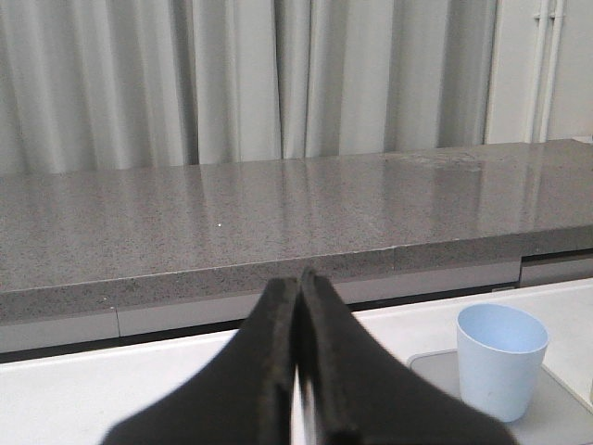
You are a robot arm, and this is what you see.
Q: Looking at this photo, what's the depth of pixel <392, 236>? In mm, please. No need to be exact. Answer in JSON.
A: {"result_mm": 660}
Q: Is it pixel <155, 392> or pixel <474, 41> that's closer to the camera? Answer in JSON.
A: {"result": "pixel <155, 392>"}
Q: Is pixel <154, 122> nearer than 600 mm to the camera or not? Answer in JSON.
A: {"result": false}
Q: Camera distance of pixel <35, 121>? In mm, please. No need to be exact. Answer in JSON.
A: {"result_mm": 1061}
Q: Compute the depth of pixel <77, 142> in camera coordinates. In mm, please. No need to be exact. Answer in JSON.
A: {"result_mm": 1097}
